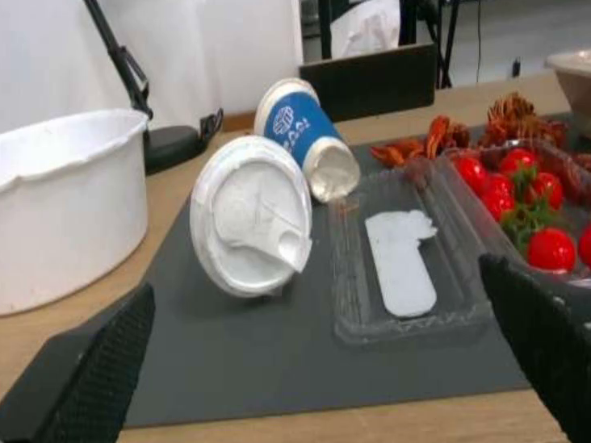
Find the depth of point column 282, row 21.
=> Close to 72.1 centimeters.
Find the depth of point column 458, row 68.
=> Close to 267.9 centimeters.
Find the depth of point column 175, row 85.
=> Close to 79.2 centimeters.
